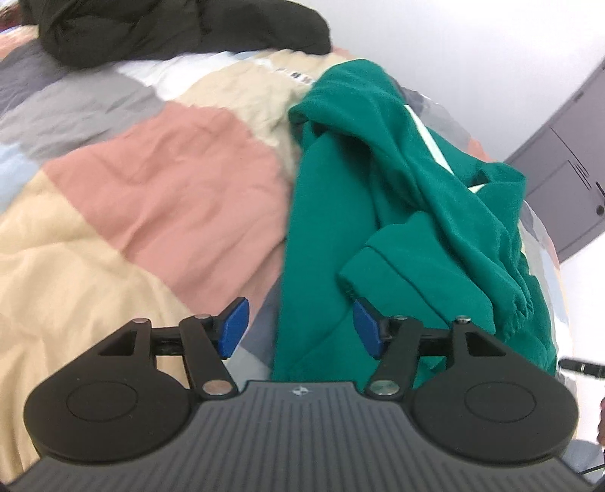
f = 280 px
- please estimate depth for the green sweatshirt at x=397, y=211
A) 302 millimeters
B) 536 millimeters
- A) 302 millimeters
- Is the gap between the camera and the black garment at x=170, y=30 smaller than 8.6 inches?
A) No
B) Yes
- A) No
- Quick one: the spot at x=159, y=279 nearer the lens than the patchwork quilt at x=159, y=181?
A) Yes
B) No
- A) Yes
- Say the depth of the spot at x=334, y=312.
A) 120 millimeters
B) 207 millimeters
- B) 207 millimeters
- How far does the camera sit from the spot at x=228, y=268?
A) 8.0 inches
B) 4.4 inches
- A) 8.0 inches
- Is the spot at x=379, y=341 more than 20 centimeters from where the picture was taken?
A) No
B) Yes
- A) No
